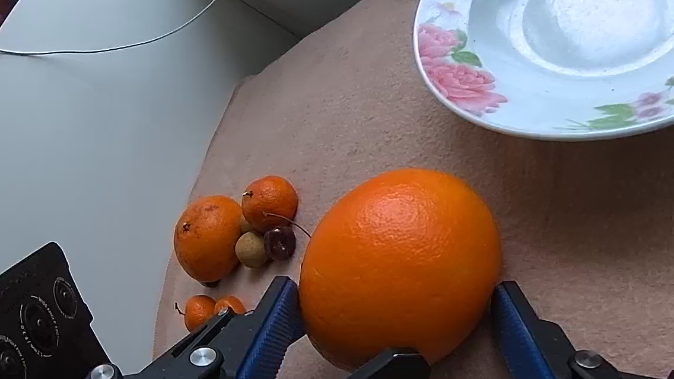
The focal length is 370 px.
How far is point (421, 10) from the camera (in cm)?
17.4
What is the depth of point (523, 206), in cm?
13.4
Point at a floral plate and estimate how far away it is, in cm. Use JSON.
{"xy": [610, 3], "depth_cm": 12.8}
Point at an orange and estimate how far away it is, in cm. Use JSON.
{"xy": [403, 260], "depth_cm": 10.0}
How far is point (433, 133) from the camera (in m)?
0.182
